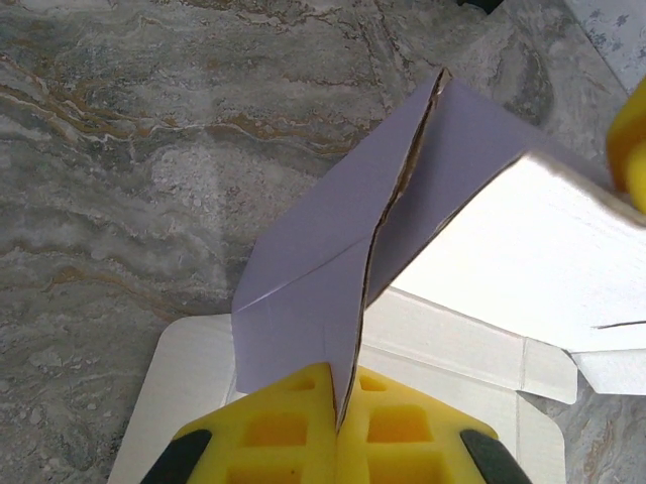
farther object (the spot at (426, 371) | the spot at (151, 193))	the spot at (426, 371)
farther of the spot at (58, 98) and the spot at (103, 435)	the spot at (58, 98)
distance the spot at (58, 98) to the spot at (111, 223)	7 centimetres
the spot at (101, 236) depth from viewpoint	18 centimetres
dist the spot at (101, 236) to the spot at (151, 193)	3 centimetres
